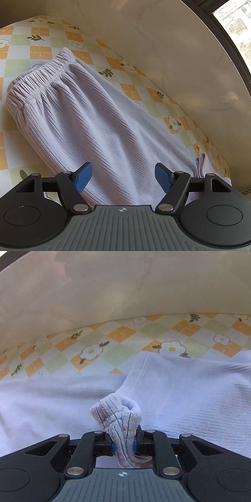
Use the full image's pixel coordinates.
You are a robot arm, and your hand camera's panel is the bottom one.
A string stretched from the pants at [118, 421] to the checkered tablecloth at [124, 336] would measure 28.6cm.
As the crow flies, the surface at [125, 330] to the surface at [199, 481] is 37.0cm.
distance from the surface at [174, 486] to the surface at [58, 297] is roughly 47.1cm
